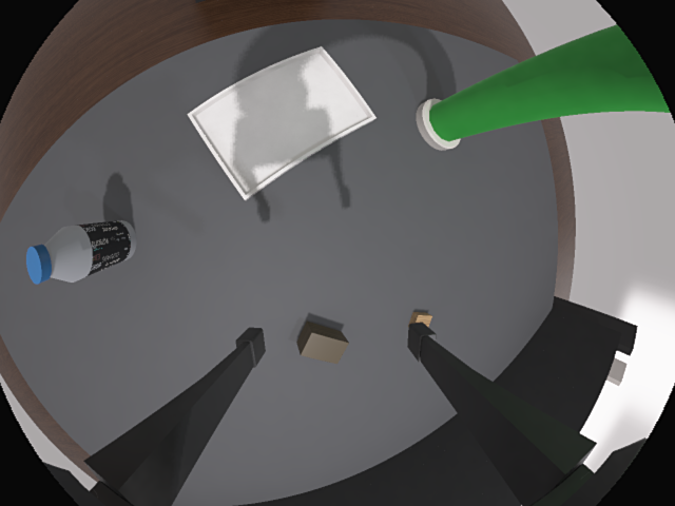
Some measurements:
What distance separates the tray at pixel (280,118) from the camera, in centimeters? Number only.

23.9

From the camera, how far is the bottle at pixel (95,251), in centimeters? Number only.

12.5

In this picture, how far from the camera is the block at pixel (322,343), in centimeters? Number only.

27.4

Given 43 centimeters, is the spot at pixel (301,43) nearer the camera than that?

yes

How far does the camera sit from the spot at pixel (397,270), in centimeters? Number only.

33.0

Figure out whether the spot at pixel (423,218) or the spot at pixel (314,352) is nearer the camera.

spot at pixel (314,352)

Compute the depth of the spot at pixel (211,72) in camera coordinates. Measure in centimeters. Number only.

19.7

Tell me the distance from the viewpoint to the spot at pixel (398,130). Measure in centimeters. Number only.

29.3

